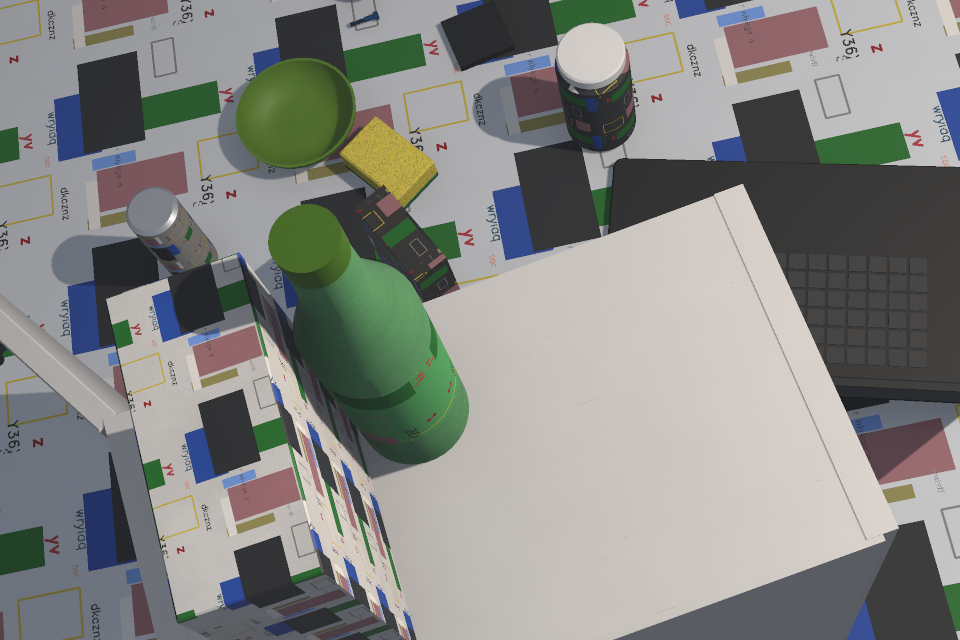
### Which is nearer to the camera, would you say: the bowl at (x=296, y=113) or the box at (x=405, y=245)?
the box

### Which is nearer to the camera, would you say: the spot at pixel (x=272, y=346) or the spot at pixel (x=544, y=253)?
the spot at pixel (x=272, y=346)

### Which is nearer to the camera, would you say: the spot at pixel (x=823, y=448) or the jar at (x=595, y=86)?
the spot at pixel (x=823, y=448)

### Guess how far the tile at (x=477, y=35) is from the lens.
163cm

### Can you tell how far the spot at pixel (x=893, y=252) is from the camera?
147cm

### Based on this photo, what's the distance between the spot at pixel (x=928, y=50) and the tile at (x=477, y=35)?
47cm

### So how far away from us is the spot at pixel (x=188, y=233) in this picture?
150cm

